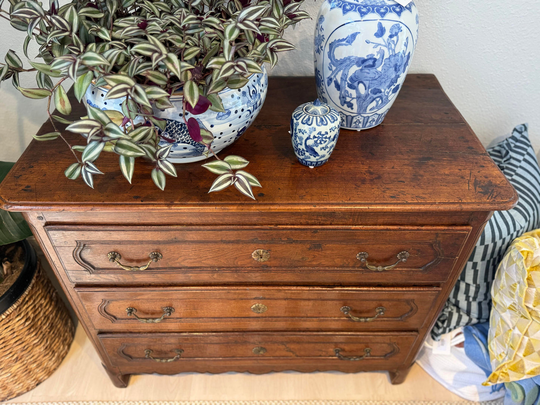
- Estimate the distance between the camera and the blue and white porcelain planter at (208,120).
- Judging by eye, the blue and white porcelain planter at (208,120) is 41.0 inches from the camera.
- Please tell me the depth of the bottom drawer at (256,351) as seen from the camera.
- The bottom drawer at (256,351) sits 58.8 inches from the camera.
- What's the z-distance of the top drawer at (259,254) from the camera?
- The distance between the lens and the top drawer at (259,254) is 46.7 inches.
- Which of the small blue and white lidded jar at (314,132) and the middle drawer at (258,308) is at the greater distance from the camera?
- Of the small blue and white lidded jar at (314,132) and the middle drawer at (258,308), the more remote from the camera is the middle drawer.
